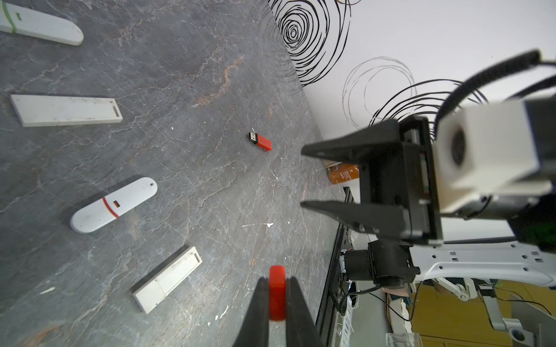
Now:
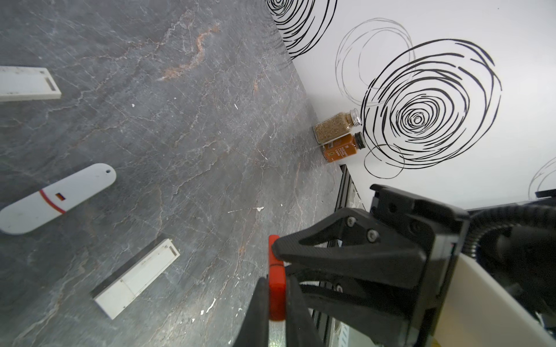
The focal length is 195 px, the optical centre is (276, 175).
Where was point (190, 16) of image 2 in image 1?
[220, 52]
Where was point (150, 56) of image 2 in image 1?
[187, 86]
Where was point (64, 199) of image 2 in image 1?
[119, 206]
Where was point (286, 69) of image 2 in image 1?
[297, 96]
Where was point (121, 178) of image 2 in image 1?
[160, 190]
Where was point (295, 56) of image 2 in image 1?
[306, 84]
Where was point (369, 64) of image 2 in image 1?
[374, 95]
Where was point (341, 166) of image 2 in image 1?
[345, 188]
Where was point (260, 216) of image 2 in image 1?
[270, 231]
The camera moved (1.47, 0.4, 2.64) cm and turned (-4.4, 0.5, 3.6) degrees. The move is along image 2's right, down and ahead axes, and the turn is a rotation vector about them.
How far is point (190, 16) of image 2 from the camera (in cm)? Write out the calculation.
Match in image 1: (220, 52)
Lens distortion: small, but non-square pixels can throw off triangulation
Depth by eye ≈ 27.1 cm
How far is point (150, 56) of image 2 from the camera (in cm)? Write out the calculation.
Match in image 1: (187, 86)
Lens distortion: small, but non-square pixels can throw off triangulation
Depth by eye ≈ 20.7 cm
